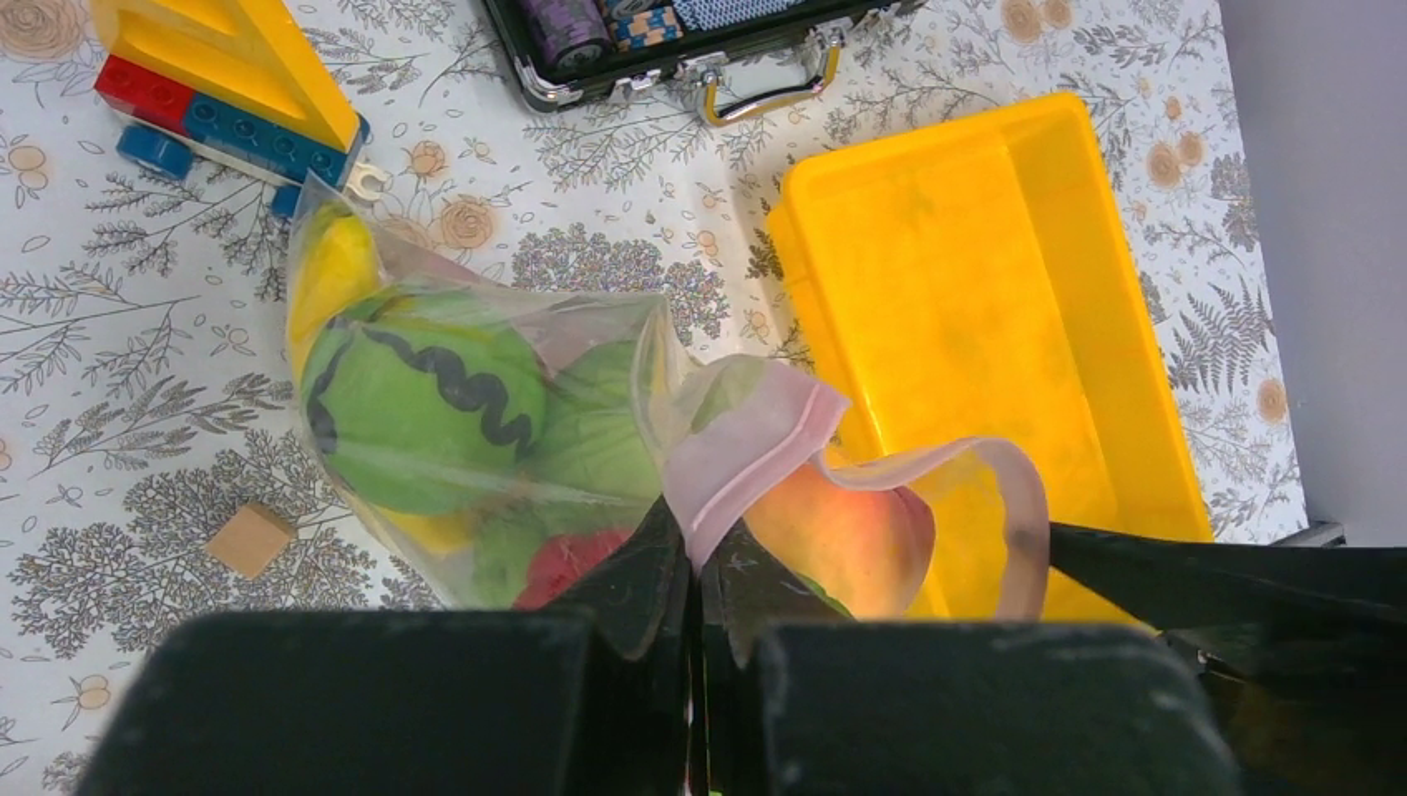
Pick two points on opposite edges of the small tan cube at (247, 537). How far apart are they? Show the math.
Actual size ≈ 2.7 cm
Opposite edges: (229, 520), (273, 560)
Apparent size = √((273 - 229)² + (560 - 520)²) = 59 px
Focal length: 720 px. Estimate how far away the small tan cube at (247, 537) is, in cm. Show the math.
Distance = focal length · actual size / apparent size = 720 · 2.7 / 59 = 32.9 cm
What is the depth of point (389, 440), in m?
0.23
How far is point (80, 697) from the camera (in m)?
0.32
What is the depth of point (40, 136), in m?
0.32
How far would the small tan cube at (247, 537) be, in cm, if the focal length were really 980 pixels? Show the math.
Distance = focal length · actual size / apparent size = 980 · 2.7 / 59 = 44.8 cm
